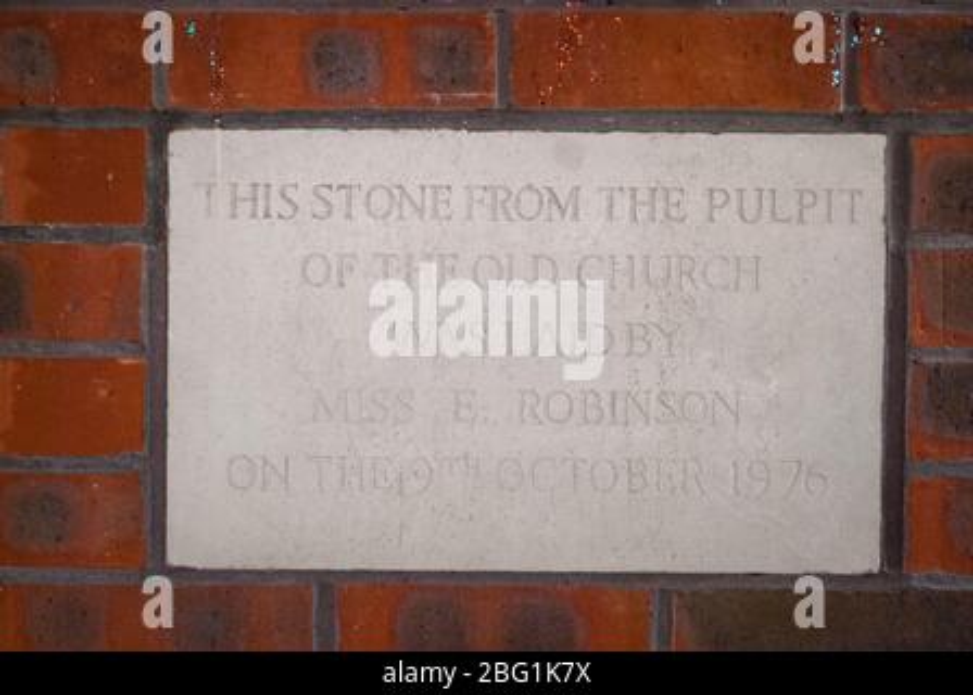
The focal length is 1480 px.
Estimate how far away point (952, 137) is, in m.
0.971
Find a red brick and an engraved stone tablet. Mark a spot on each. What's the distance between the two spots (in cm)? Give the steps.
Red brick: pixel (331, 61), depth: about 97.5 cm
Engraved stone tablet: pixel (520, 431), depth: about 97.5 cm
Offset across the image: about 27.3 cm
Depth offset = 97.5 - 97.5 = 0.0 cm
Total distance = sqrt(offset across the image^2 + depth offset^2) = sqrt(27.3^2 + 0.0^2) = 27.3 cm
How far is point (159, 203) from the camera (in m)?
0.976
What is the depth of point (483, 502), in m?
0.977
